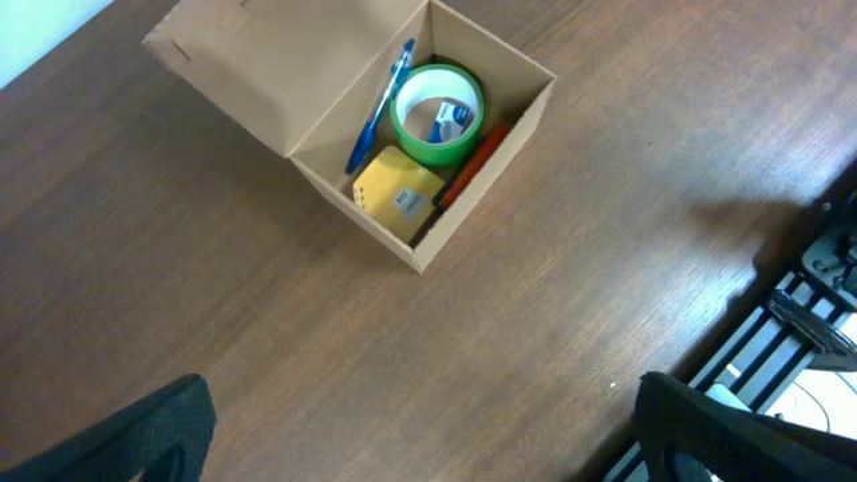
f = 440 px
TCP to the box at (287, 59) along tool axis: 33 centimetres.
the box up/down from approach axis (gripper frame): 5 centimetres up.
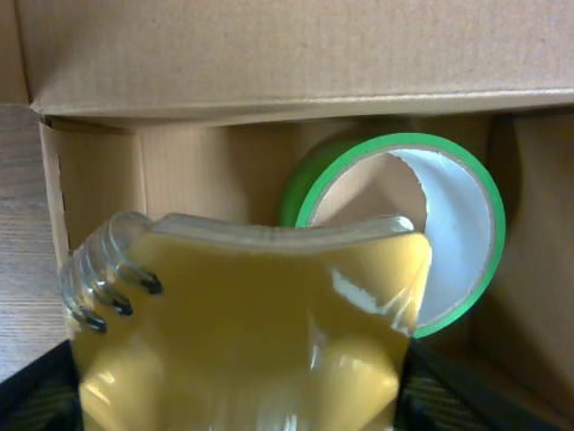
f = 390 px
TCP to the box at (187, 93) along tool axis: 3 centimetres.
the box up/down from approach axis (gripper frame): 6 centimetres up.
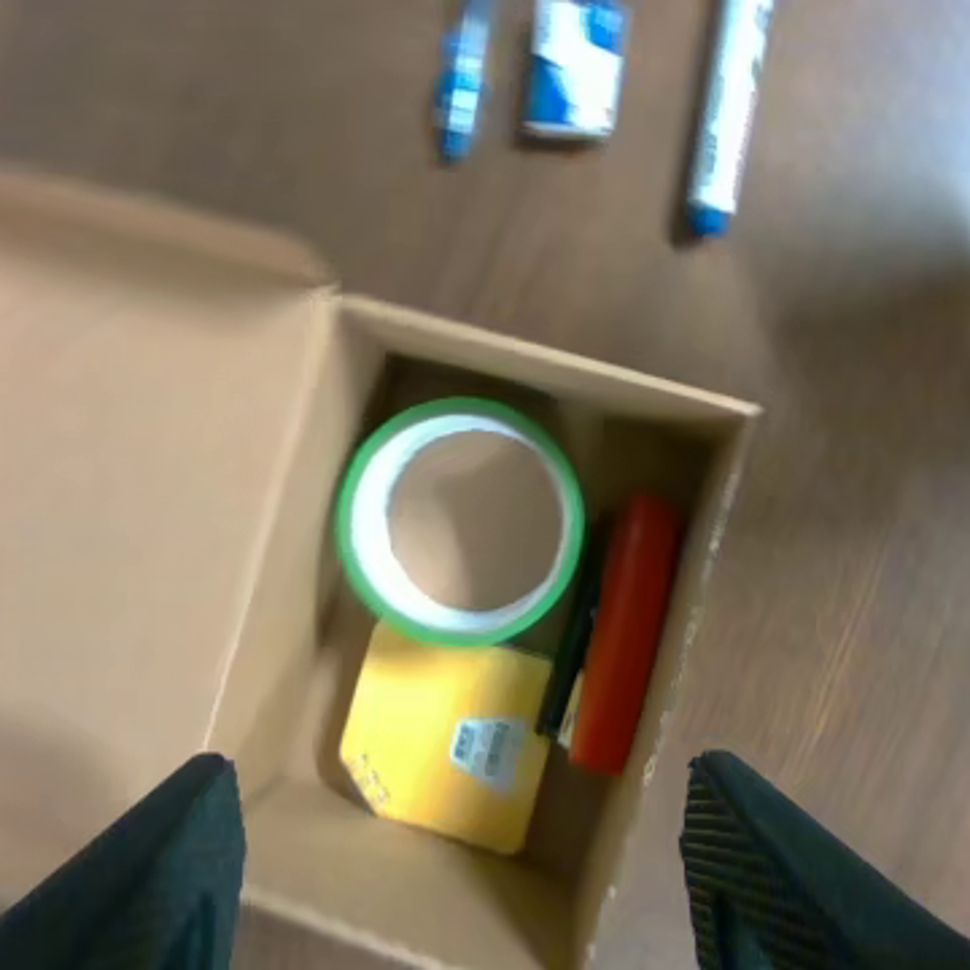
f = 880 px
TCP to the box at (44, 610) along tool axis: 16 centimetres.
